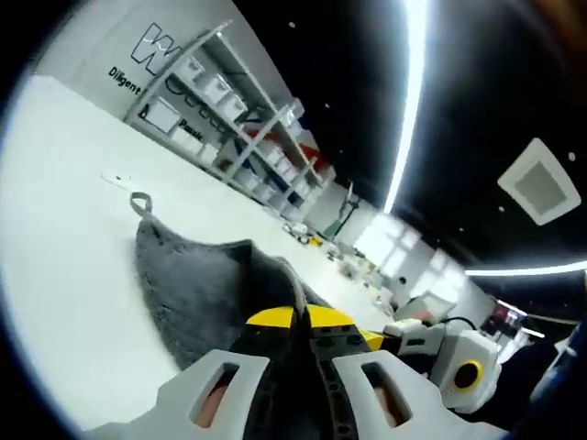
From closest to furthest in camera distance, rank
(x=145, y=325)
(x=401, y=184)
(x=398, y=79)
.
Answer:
1. (x=145, y=325)
2. (x=398, y=79)
3. (x=401, y=184)

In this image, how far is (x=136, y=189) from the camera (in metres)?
0.226

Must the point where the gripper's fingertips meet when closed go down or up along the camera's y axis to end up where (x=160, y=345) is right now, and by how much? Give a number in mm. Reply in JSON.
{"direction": "down", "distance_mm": 29}

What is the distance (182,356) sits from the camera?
88 millimetres

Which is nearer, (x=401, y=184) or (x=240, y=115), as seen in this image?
(x=240, y=115)

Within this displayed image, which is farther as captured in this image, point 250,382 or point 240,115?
point 240,115

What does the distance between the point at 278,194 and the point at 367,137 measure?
2111 millimetres

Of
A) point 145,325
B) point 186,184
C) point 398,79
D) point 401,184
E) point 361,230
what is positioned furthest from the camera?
point 361,230

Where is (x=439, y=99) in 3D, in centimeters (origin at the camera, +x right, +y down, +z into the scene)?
(165.0, -139.0, 145.8)

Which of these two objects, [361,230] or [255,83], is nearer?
[255,83]

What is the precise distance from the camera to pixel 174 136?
174.2cm

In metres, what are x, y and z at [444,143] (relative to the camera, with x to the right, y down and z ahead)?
(2.088, -1.081, 2.011)

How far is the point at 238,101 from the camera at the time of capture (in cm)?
181.3

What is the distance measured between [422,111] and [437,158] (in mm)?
920

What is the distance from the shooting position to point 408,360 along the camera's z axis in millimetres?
111

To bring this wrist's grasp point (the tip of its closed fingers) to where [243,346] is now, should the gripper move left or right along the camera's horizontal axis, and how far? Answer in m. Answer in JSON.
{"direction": "left", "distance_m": 0.020}

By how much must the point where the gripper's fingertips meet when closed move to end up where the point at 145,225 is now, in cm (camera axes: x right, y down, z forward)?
(-14.5, -4.5, 2.3)

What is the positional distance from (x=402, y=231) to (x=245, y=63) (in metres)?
5.781

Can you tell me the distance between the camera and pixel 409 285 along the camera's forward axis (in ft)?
15.632

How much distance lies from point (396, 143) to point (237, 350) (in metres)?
3.506

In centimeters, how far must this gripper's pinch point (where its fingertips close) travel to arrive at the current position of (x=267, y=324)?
4.2

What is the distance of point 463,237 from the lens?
11.529 feet

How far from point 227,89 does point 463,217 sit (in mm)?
4632

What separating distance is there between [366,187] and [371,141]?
222.2cm

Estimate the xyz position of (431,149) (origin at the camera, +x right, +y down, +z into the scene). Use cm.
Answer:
(208.8, -108.5, 234.8)

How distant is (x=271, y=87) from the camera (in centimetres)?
268.0

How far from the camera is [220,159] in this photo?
2836 mm
